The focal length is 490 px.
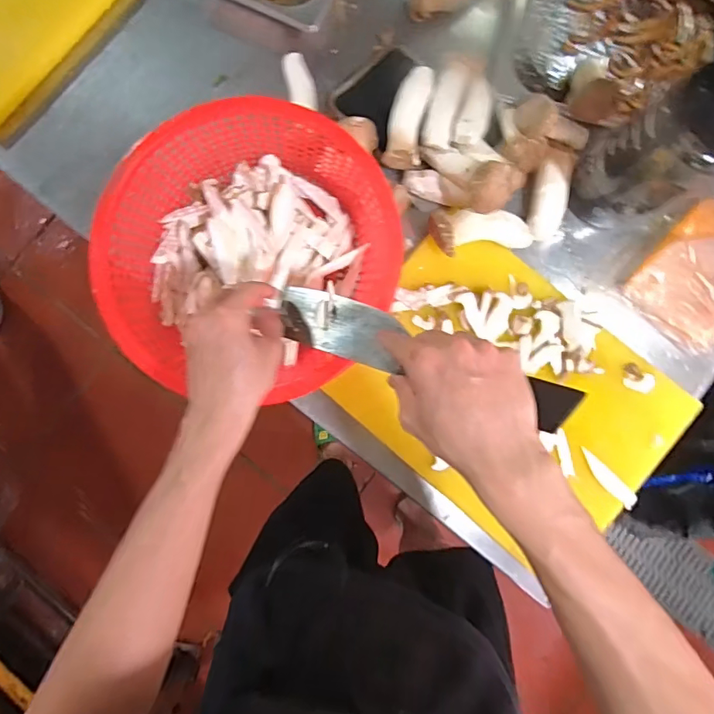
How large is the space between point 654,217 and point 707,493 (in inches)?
28.49

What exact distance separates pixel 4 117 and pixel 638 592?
2.875ft

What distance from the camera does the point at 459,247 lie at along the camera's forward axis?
2.021ft

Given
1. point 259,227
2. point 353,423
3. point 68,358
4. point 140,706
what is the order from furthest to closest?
1. point 68,358
2. point 353,423
3. point 259,227
4. point 140,706

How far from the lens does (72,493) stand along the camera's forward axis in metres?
1.485

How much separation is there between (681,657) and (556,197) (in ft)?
1.639

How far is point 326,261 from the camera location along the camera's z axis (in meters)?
0.629

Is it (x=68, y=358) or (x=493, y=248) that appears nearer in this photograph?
(x=493, y=248)

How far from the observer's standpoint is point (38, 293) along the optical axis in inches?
57.10

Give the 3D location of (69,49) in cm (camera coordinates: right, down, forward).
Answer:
(-43.3, -46.3, 66.7)

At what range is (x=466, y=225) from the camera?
58.6cm

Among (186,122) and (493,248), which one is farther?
(493,248)

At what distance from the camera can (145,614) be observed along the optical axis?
372 mm

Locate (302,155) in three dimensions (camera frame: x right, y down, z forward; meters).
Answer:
(-0.071, -0.266, 0.606)

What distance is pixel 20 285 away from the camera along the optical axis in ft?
4.680

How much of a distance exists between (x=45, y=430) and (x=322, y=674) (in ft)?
4.402

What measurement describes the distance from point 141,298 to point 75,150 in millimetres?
243

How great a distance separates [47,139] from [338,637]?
703 mm

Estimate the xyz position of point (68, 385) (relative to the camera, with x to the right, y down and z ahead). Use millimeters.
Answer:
(-877, 74, 1502)

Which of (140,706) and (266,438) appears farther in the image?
(266,438)

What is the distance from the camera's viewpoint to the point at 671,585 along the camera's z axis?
1477 mm

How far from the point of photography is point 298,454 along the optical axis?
138.0 centimetres

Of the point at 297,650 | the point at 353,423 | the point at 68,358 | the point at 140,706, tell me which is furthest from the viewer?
the point at 68,358
